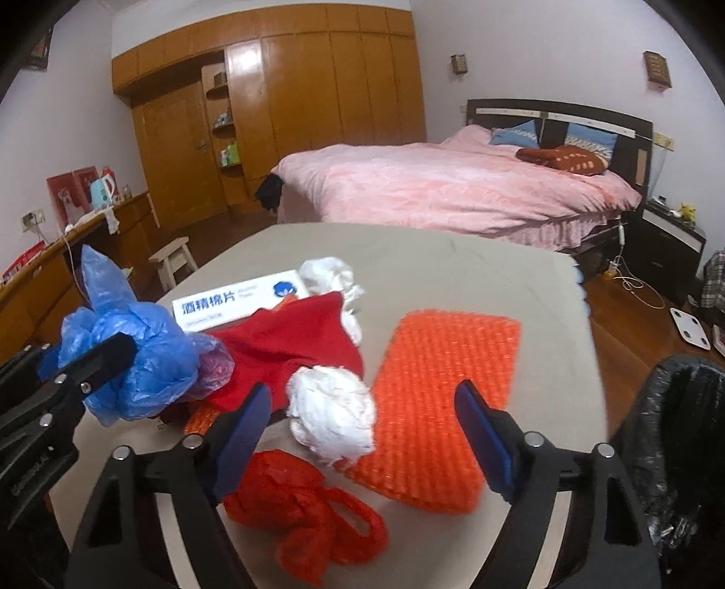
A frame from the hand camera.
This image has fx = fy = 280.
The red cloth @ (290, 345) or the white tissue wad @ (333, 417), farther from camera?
My answer is the red cloth.
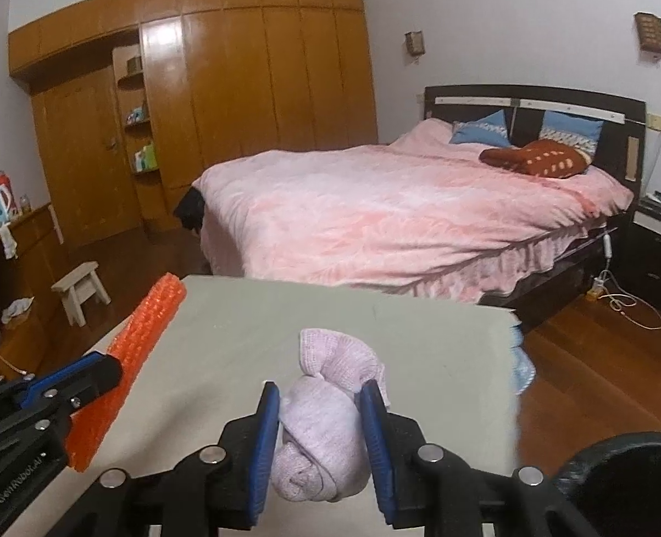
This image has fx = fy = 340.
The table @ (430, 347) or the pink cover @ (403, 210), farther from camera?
My answer is the pink cover.
